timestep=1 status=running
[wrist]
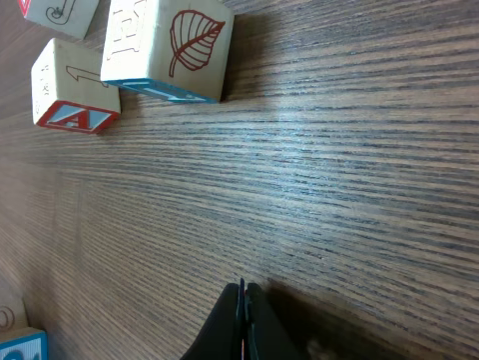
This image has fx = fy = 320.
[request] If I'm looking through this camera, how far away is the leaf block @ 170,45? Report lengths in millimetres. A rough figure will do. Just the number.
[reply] 93
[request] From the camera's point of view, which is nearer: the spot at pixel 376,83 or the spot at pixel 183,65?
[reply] spot at pixel 376,83
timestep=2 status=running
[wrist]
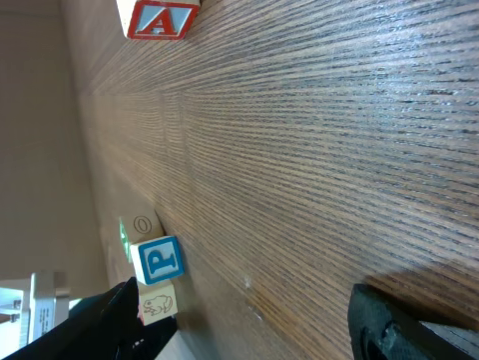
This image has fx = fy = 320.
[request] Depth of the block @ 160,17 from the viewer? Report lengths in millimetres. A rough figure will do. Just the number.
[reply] 145
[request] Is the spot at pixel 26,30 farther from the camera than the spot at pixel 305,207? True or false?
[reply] True.
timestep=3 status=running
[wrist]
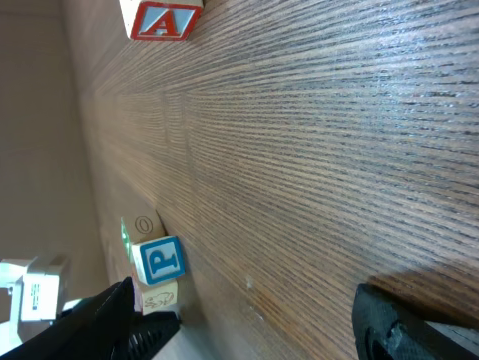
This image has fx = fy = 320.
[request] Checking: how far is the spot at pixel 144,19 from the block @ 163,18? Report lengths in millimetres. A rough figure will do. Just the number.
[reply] 9
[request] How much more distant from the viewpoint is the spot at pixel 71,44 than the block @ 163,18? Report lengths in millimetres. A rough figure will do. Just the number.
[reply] 440
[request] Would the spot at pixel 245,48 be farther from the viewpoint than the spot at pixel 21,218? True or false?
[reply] False.
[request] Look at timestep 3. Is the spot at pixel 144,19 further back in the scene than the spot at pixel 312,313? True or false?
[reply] True.
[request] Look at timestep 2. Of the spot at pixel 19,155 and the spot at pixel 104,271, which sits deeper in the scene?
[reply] spot at pixel 104,271
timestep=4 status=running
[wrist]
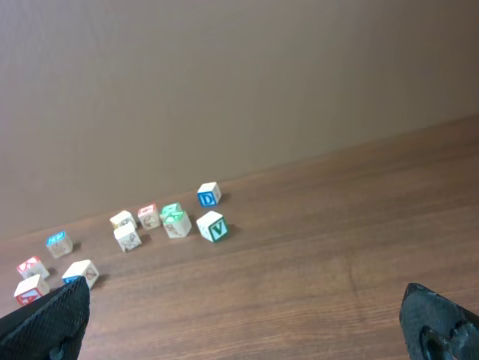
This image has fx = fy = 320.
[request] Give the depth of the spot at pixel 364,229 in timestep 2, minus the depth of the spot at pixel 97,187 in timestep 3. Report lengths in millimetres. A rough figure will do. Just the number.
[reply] -560
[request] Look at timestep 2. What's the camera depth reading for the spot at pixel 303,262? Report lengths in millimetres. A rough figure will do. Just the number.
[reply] 114
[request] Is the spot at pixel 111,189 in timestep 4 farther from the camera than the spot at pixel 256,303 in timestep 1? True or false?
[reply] True.
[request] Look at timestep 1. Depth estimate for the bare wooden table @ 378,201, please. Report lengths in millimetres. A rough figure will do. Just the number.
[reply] 75
